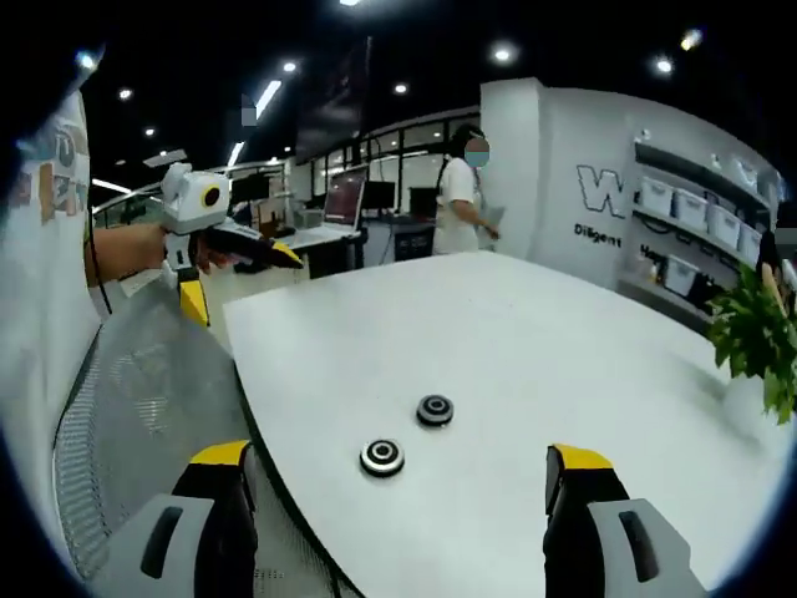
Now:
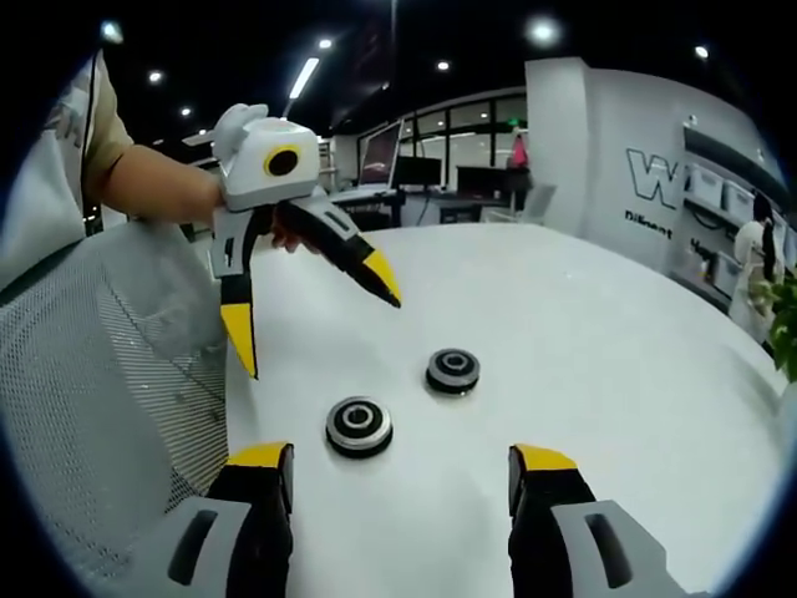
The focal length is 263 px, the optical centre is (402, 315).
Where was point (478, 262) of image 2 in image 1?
[440, 304]
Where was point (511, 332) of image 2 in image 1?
[472, 371]
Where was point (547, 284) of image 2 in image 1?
[499, 321]
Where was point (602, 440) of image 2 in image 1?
[544, 446]
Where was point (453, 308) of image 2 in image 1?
[426, 355]
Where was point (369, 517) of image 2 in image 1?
[401, 512]
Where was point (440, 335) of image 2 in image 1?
[419, 381]
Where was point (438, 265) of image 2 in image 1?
[407, 312]
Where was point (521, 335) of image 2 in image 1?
[480, 374]
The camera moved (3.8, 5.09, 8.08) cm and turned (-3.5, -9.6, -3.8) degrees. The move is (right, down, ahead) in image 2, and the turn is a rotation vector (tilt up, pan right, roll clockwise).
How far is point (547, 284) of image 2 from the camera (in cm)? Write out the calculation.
Same point in image 1: (499, 321)
Lens distortion: too large to triangulate
Depth ≈ 40.2 cm
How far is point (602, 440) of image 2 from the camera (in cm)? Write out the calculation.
Same point in image 1: (544, 446)
Lens distortion: too large to triangulate
Depth ≈ 14.1 cm
